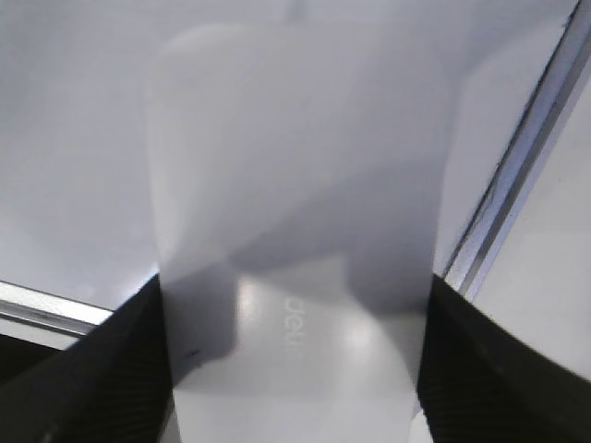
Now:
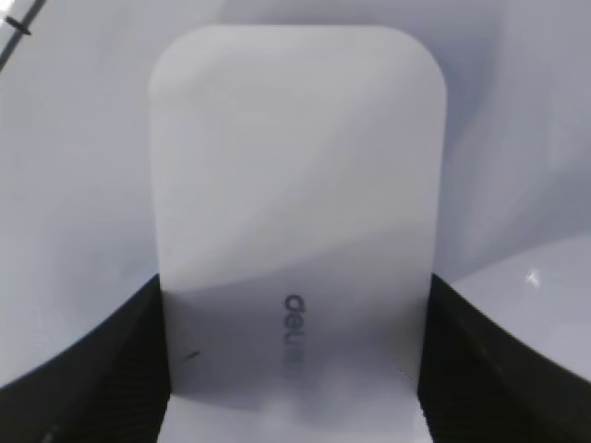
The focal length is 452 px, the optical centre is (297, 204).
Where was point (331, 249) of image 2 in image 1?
out of view
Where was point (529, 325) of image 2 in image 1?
out of view
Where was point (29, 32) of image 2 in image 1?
out of view
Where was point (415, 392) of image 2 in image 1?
moved
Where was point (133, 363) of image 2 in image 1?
on the gripper
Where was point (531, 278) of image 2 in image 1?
out of view
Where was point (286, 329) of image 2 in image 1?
moved
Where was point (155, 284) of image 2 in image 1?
on the gripper
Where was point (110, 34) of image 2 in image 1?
out of view
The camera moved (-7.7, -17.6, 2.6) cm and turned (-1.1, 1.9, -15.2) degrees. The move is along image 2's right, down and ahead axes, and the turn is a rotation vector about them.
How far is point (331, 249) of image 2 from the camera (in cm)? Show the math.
In image 1: out of view, so can't triangulate
Depth: about 9.6 cm
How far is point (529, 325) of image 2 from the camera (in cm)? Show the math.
In image 1: out of view, so can't triangulate
Depth: about 13.5 cm
